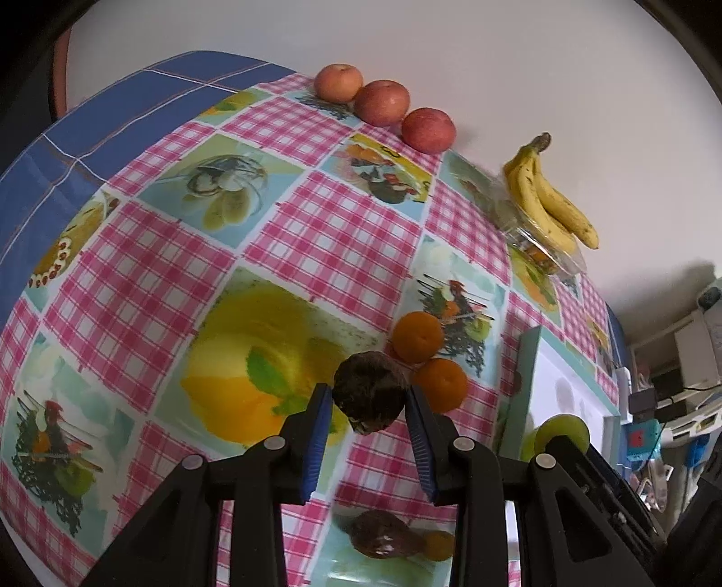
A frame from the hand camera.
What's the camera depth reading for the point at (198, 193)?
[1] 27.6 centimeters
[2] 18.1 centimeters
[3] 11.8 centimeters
[2] 18.1 centimeters

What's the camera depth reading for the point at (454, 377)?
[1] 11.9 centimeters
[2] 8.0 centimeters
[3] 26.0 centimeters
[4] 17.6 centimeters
[4] 17.6 centimeters

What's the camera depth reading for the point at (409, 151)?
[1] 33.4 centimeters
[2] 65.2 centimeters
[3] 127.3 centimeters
[1] 33.4 centimeters

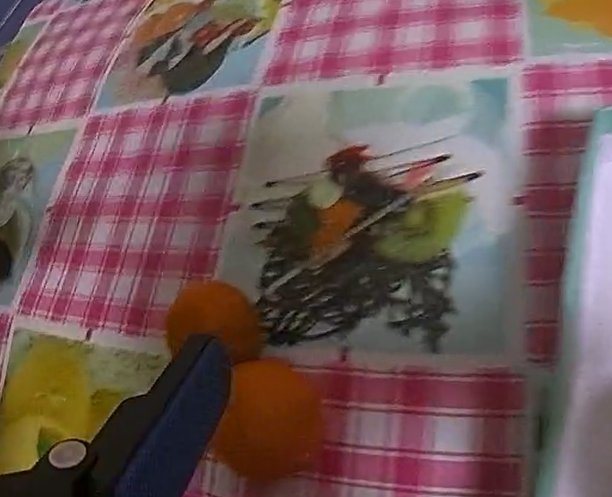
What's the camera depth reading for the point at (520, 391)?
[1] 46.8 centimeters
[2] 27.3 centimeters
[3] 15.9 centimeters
[3] 15.9 centimeters

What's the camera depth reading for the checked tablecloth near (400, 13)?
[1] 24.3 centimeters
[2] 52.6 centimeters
[1] 24.3 centimeters

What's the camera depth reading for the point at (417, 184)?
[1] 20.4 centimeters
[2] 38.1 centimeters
[1] 20.4 centimeters

